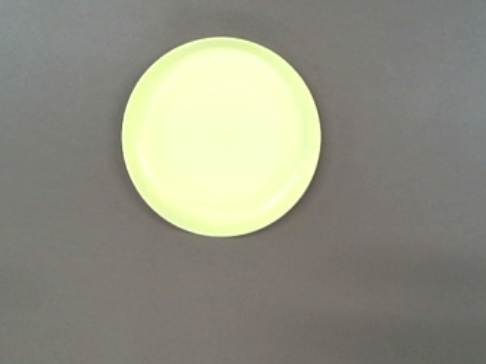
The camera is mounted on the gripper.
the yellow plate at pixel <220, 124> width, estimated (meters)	0.184
